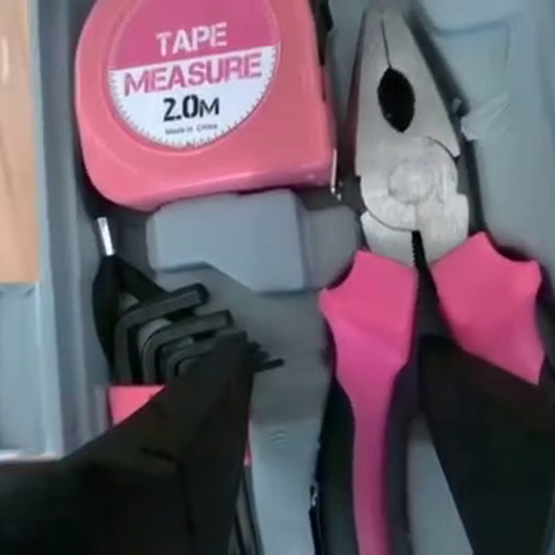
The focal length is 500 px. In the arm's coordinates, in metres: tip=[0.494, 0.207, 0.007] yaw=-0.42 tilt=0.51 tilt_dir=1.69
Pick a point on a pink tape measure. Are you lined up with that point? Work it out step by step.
Pink tape measure: at (202, 107)
Going straight down, the gripper lands at: (346, 362)
Gap right in the picture ≈ -0.027 m
Gap up in the picture ≈ 0.054 m
Picture right, in the arm's axes = (cos(yaw), sin(yaw)) = (cos(-0.42), sin(-0.42)) = (0.913, -0.408)
Picture up, in the arm's axes = (-sin(yaw), cos(yaw)) = (0.408, 0.913)
Move = gap right × picture right + gap up × picture up = -0.027 × (0.913, -0.408) + 0.054 × (0.408, 0.913) = (-0.003, 0.060) m
New position = tip + move = (0.494, 0.207) + (-0.003, 0.060) = (0.491, 0.267) m
Distance to move = √((-0.003)² + 0.060²) = 0.060 m
Lined up (within 0.02 m)? 0.060 ≥ 0.02, so no
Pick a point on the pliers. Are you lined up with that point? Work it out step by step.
Pliers: at (429, 309)
Going straight down, the gripper lands at: (346, 362)
Gap right in the picture ≈ 0.018 m
Gap up in the picture ≈ 0.011 m
Picture right, in the arm's axes = (cos(yaw), sin(yaw)) = (cos(-0.42), sin(-0.42)) = (0.913, -0.408)
Picture up, in the arm's axes = (-sin(yaw), cos(yaw)) = (0.408, 0.913)
Move = gap right × picture right + gap up × picture up = 0.018 × (0.913, -0.408) + 0.011 × (0.408, 0.913) = (0.021, 0.003) m
New position = tip + move = (0.494, 0.207) + (0.021, 0.003) = (0.515, 0.210) m
Distance to move = √(0.021² + 0.003²) = 0.021 m
Lined up (within 0.02 m)? 0.021 ≥ 0.02, so no
